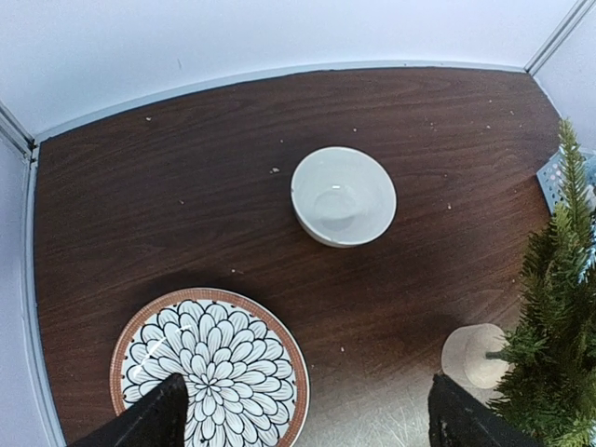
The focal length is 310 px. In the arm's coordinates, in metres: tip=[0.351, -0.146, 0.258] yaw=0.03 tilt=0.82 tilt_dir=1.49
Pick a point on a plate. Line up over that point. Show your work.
Plate: pixel (238, 358)
Going straight down, the gripper lands at: (281, 368)
Gap right in the image ≈ -0.044 m
Gap up in the image ≈ 0.007 m
Image right, in the arm's axes = (cos(yaw), sin(yaw)) = (cos(0.03), sin(0.03)) = (1.000, 0.030)
Image up, in the arm's axes = (-sin(yaw), cos(yaw)) = (-0.030, 1.000)
Move = gap right * image right + gap up * image up = -0.044 * (1.000, 0.030) + 0.007 * (-0.030, 1.000) = (-0.044, 0.006) m
Target = tip + move = (0.351, -0.146) + (-0.044, 0.006) = (0.307, -0.140) m
Distance to move = sqrt((-0.044)^2 + 0.006^2) = 0.044 m
Lined up already (within 0.02 m)? 0.044 >= 0.02, so no
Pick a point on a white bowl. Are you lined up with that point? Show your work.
White bowl: pixel (345, 199)
Going straight down, the gripper lands at: (281, 368)
Gap right in the image ≈ 0.072 m
Gap up in the image ≈ 0.198 m
Image right, in the arm's axes = (cos(yaw), sin(yaw)) = (cos(0.03), sin(0.03)) = (1.000, 0.030)
Image up, in the arm's axes = (-sin(yaw), cos(yaw)) = (-0.030, 1.000)
Move = gap right * image right + gap up * image up = 0.072 * (1.000, 0.030) + 0.198 * (-0.030, 1.000) = (0.066, 0.200) m
Target = tip + move = (0.351, -0.146) + (0.066, 0.200) = (0.417, 0.054) m
Distance to move = sqrt(0.066^2 + 0.200^2) = 0.211 m
Lined up (within 0.02 m)? 0.211 >= 0.02, so no
